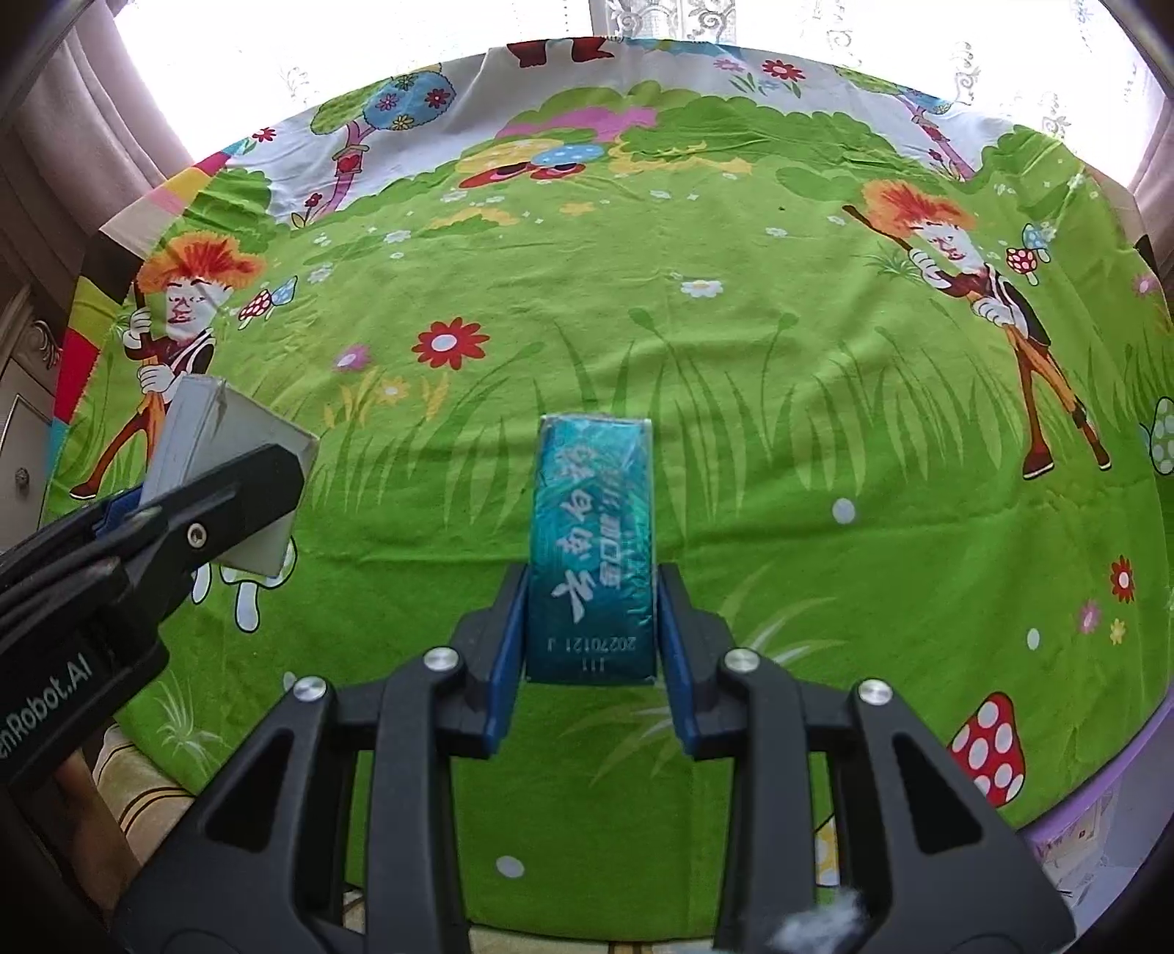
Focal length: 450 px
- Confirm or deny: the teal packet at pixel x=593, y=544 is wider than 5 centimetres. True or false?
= false
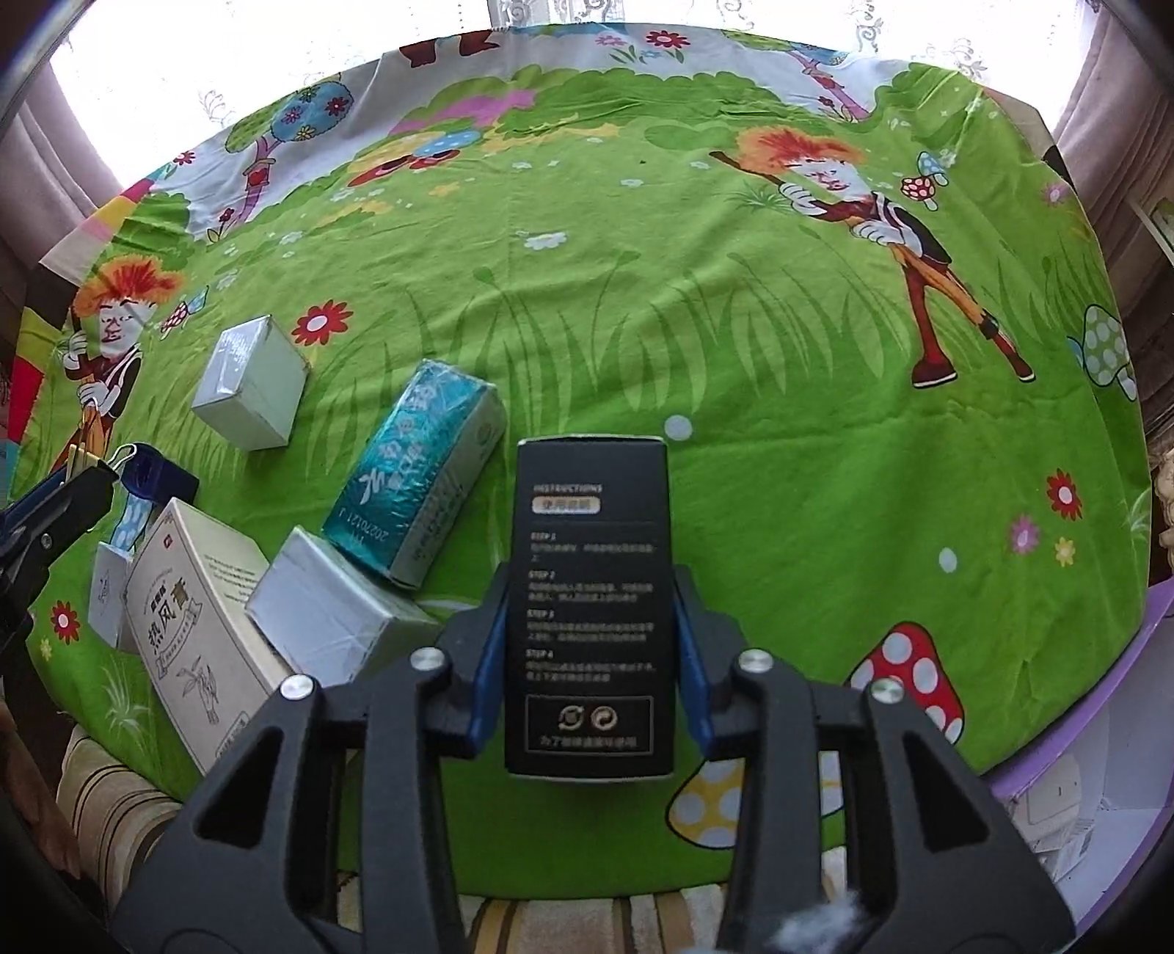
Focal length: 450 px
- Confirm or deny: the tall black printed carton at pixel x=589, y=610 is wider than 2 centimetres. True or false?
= true
